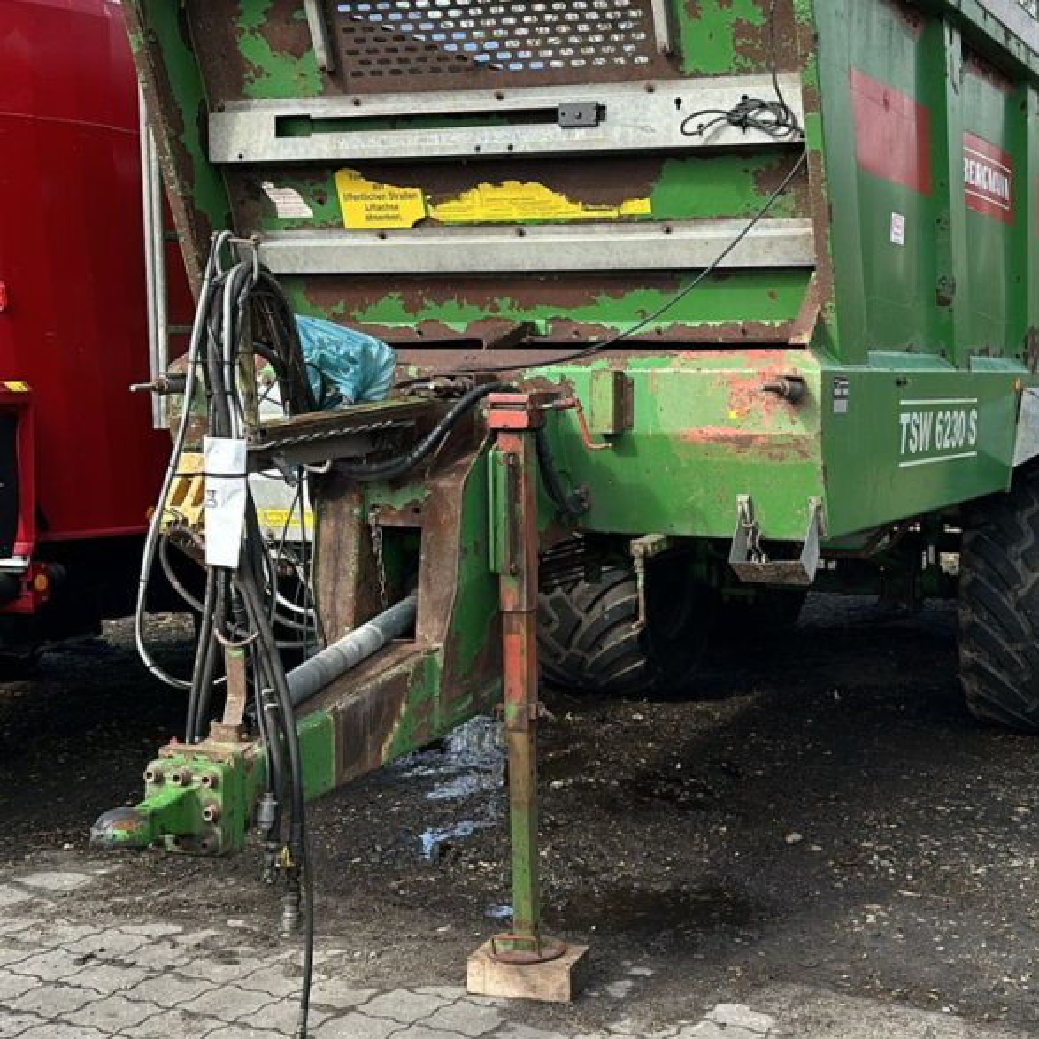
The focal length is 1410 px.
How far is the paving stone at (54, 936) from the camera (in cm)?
352.1
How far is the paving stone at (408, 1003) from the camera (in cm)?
309.8
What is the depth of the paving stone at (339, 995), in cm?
316.2
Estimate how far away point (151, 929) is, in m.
3.551
